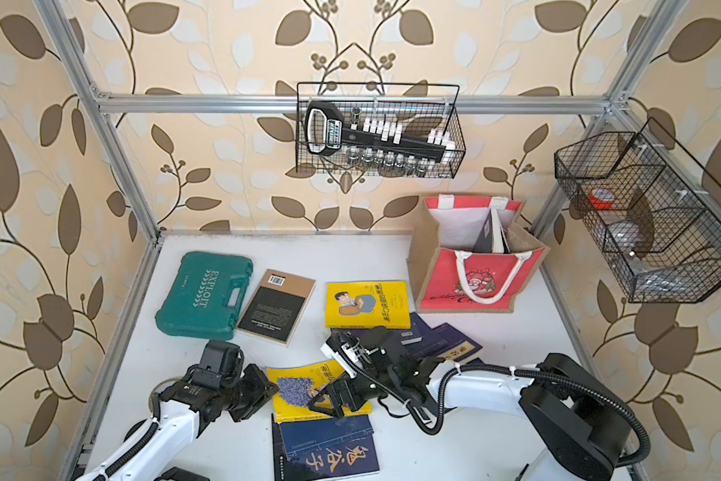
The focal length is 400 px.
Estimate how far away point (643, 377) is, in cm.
84.9
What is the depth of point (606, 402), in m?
0.435
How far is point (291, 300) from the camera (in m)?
1.049
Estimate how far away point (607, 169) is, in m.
0.883
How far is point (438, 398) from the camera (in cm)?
62.7
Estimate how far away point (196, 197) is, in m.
1.154
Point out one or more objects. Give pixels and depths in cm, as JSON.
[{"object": "yellow cartoon man book", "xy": [349, 304], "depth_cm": 102.4}, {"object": "black and white large book", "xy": [494, 239], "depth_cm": 92.2}, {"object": "red tape roll in basket", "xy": [601, 199], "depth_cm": 81.4}, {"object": "green plastic tool case", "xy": [205, 299], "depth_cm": 100.8}, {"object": "socket wrench set in basket", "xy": [371, 146], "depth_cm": 88.0}, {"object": "brown and black book", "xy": [273, 314], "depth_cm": 102.3}]
